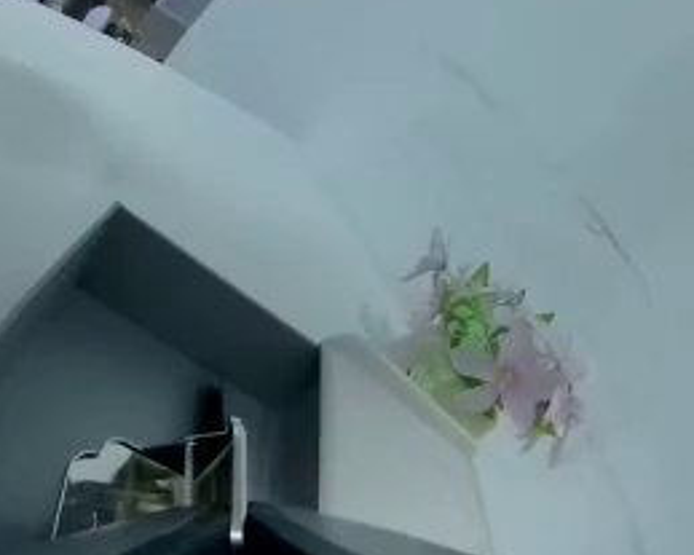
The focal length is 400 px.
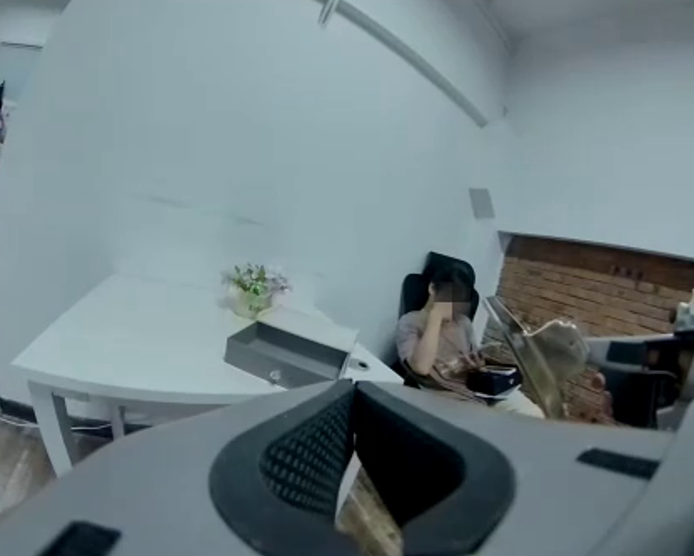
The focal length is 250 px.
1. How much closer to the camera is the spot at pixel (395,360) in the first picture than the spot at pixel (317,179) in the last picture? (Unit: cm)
63.9
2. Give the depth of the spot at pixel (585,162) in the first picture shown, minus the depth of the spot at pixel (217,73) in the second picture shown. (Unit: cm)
-17.7
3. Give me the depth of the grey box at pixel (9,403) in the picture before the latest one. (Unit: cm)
11.3
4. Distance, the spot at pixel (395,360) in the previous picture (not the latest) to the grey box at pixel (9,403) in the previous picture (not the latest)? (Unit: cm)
31.5
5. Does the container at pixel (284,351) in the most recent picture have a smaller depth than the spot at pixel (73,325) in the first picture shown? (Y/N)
N
